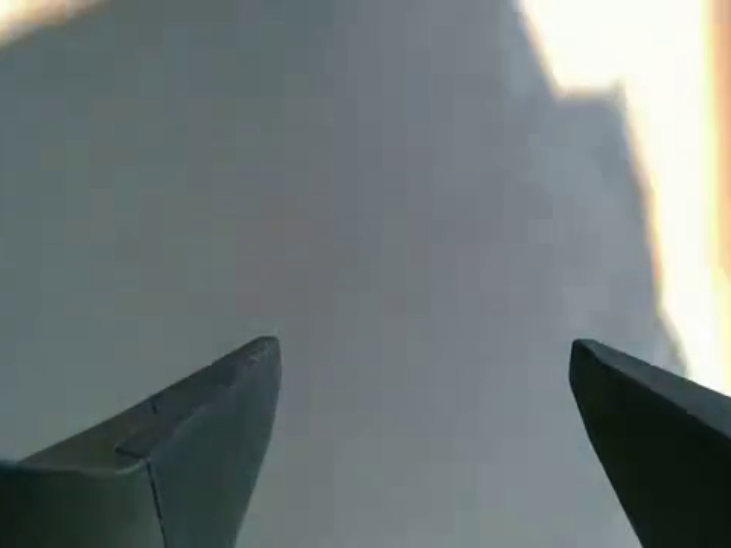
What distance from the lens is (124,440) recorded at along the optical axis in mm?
62

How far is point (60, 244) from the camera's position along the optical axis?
16.0cm

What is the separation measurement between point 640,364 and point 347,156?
112 millimetres

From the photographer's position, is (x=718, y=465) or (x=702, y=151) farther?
(x=702, y=151)

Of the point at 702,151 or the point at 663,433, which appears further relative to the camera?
the point at 702,151

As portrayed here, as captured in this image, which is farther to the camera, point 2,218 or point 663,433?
point 2,218

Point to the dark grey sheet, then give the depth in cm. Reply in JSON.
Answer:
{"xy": [276, 198], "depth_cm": 16.6}

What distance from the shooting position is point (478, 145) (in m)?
0.172

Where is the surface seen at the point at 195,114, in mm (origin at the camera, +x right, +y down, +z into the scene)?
(-55, -52, 163)

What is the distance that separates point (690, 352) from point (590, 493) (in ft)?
0.215

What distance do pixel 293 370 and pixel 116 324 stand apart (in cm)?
5.9

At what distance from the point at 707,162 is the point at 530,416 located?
0.383 feet

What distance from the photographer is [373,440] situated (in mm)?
170

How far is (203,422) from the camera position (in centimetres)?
7.0

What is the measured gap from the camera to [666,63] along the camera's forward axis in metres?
0.178

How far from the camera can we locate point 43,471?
0.139 ft

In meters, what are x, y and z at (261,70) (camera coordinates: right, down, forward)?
(-0.034, -0.067, 0.164)

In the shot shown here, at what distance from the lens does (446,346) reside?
0.172 metres
